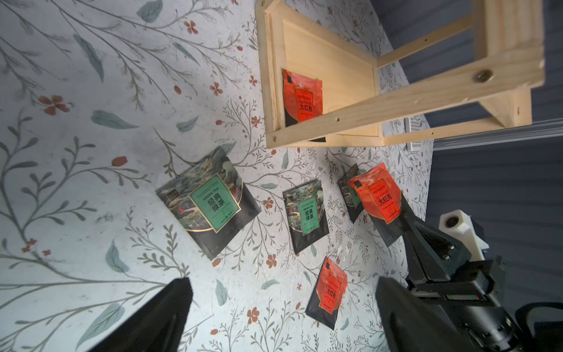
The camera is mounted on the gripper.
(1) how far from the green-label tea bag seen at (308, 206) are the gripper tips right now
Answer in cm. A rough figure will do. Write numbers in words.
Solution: Twenty-two centimetres.
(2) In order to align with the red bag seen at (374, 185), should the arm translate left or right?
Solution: Right.
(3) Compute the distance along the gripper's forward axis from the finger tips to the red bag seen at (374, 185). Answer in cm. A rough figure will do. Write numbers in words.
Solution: Seventeen centimetres.
